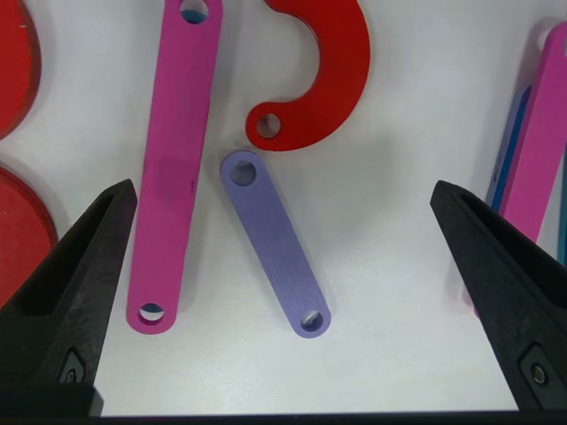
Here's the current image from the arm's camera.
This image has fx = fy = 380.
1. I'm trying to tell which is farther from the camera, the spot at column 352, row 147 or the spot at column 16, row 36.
The spot at column 352, row 147
